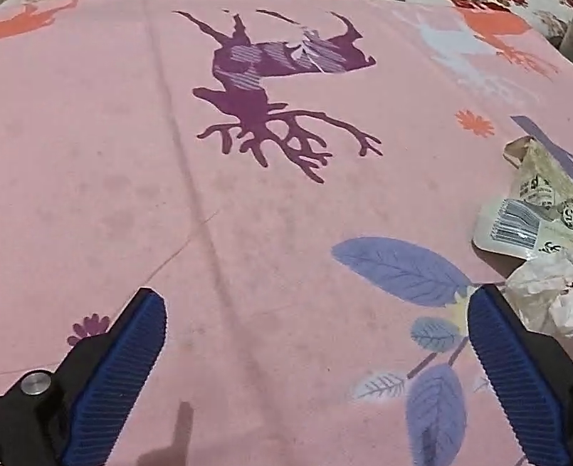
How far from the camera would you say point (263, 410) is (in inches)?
6.39

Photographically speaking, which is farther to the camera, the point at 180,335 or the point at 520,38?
the point at 520,38

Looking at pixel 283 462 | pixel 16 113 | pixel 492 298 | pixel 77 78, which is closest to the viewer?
pixel 492 298

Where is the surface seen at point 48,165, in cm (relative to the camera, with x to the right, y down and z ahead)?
(-13.6, -3.4, 22.0)

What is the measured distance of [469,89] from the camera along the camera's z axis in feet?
1.167

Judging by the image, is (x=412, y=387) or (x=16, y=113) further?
(x=16, y=113)

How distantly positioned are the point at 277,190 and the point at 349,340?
0.300 ft

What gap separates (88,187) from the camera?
215 millimetres

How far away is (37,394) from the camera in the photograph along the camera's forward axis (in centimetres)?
7.0

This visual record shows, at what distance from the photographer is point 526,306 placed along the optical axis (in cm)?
17.6

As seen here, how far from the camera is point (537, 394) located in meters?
0.071

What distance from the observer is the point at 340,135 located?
0.276 meters

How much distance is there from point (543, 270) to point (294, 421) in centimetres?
13.2

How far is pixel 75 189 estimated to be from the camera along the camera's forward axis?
21.3cm

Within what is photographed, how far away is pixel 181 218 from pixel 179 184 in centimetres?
2.3

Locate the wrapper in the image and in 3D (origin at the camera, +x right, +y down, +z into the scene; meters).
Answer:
[561,306], at (0.113, 0.034, 0.155)

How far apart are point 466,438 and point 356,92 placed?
24.9 centimetres

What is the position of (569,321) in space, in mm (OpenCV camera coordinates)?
(114, 40, 150)
